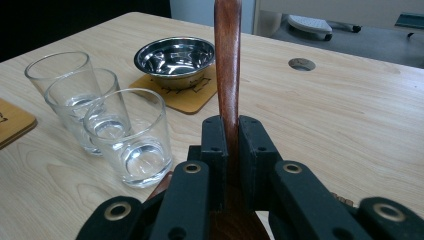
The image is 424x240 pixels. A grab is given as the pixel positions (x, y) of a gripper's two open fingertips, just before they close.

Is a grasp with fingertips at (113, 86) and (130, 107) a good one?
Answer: No

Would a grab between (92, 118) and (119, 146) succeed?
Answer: No

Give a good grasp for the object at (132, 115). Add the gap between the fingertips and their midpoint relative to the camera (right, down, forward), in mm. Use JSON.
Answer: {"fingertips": [[60, 130], [122, 87]], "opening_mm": 86, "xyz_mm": [-136, -15, 251]}

